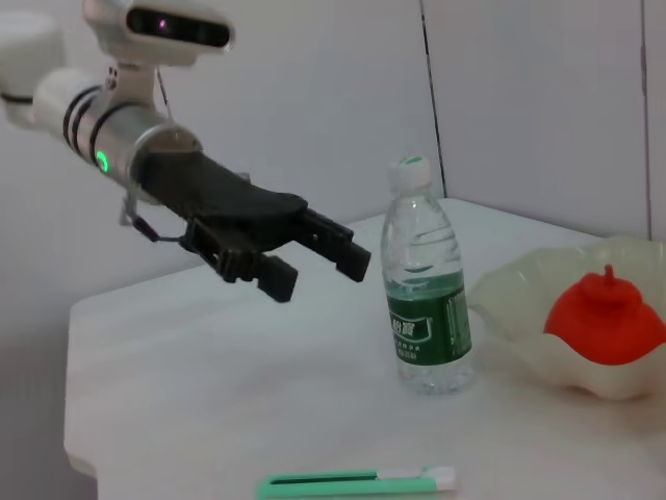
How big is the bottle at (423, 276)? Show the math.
Real size ~ 17.6 cm
Edges: (408, 158), (438, 394)
Size in the image = sqrt((438 - 408)**2 + (394 - 158)**2) = 238 px
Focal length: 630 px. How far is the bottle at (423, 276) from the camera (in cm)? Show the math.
Distance = focal length * real size / size in the image = 630 * 17.6 / 238 = 46.6 cm
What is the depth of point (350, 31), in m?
0.94
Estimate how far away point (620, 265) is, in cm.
55.2
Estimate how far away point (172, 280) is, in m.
0.89
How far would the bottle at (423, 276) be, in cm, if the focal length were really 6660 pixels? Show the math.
Distance = focal length * real size / size in the image = 6660 * 17.6 / 238 = 492.5 cm
